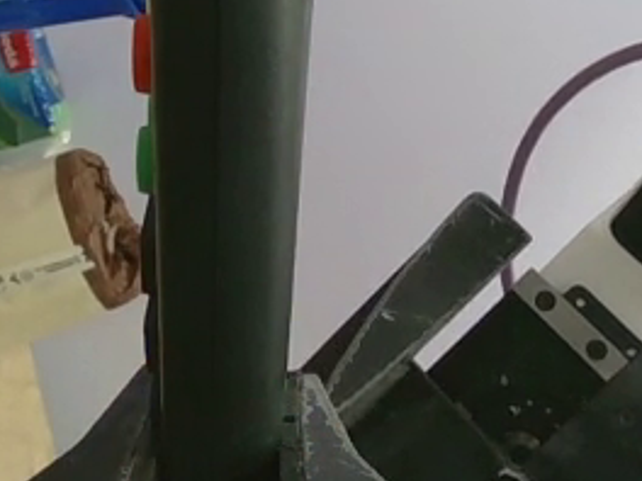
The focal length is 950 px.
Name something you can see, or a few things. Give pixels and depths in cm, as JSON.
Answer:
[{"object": "remote", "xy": [224, 127], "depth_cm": 8.3}]

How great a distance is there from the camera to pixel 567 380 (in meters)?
0.274

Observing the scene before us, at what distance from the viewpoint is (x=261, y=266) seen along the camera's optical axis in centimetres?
9.2

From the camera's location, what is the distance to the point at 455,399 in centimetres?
28.0

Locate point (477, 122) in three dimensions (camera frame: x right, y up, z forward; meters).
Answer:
(0.133, 0.101, 0.817)

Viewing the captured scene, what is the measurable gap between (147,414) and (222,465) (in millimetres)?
18

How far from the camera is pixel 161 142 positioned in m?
0.085

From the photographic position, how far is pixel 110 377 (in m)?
0.813

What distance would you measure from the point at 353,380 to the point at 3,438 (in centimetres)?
50.8

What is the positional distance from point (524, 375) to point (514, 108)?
56.8 cm

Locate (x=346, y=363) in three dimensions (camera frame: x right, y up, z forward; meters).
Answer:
(0.006, -0.032, 0.248)

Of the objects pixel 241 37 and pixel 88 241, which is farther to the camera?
pixel 88 241

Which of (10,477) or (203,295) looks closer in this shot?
(203,295)

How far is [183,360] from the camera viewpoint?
0.097 metres

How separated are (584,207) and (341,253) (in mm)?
208

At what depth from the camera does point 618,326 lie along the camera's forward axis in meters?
0.277

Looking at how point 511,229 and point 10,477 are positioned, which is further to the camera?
point 10,477

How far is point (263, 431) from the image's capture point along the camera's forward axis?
10.3 centimetres
